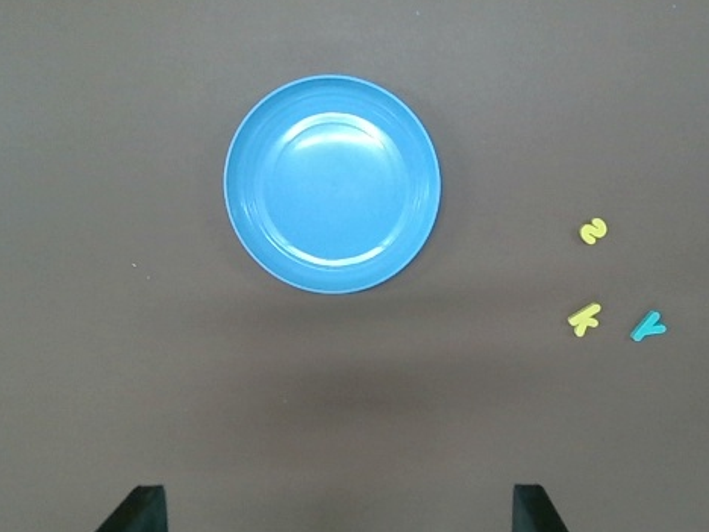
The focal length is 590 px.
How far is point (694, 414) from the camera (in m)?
0.60
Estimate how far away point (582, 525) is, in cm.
62.4
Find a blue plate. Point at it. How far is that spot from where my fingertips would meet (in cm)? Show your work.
Where the fingertips would meet: pixel (342, 498), depth ≈ 16.4 cm
Blue plate: pixel (332, 179), depth ≈ 55.3 cm
Ahead = object depth - fingertip depth = 55.3 - 16.4 = 38.9 cm
Right of the fingertips ≈ -3.3 cm
Down from the fingertips ≈ -15.3 cm
Distance = √(ahead² + right² + down²) = √(38.9² + (-3.3)² + (-15.3)²) = 41.9 cm
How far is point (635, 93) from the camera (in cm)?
54.0
